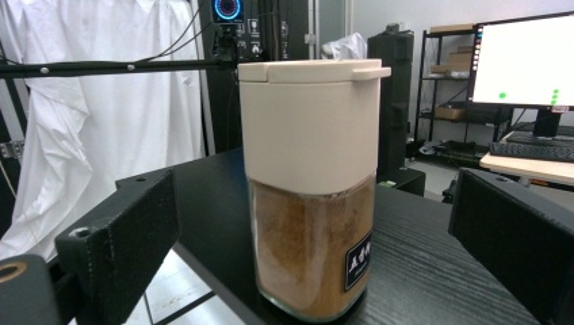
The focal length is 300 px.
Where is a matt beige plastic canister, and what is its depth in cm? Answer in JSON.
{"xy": [309, 99], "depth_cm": 11.4}
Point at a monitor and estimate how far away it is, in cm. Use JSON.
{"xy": [520, 77], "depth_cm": 120.4}
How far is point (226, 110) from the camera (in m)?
2.02
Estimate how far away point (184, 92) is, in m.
1.76
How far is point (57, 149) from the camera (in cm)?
140.7
